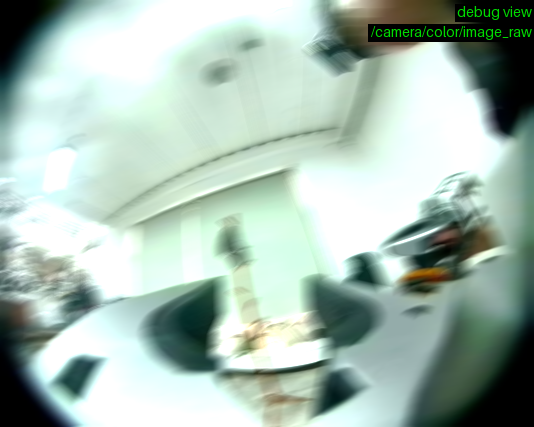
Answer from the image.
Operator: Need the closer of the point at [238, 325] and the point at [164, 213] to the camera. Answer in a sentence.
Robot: Comparing the point at [238, 325] with the point at [164, 213], the nearer to the camera is the point at [238, 325].
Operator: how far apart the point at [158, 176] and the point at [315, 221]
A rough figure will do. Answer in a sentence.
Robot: The estimated distance from the point at [315, 221] to the point at [158, 176] is 2.5 meters.
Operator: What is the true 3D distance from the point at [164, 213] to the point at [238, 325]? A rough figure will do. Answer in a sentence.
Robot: Measured in 3D, the distance from the point at [164, 213] to the point at [238, 325] is 2.2 meters.
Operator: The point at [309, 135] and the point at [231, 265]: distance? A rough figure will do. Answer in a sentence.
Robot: The direct distance between the point at [309, 135] and the point at [231, 265] works out to 2.2 meters.
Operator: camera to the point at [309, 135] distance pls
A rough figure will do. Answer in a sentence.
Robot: The depth at the point at [309, 135] is 1.7 meters.
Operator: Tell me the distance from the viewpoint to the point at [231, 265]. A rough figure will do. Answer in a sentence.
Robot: The depth of the point at [231, 265] is 1.5 meters.
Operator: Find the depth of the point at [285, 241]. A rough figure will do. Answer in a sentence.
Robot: The camera is separated from the point at [285, 241] by 1.5 meters.
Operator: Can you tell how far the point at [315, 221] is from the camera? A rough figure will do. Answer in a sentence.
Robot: The point at [315, 221] appears at a camera distance of 1.5 meters.
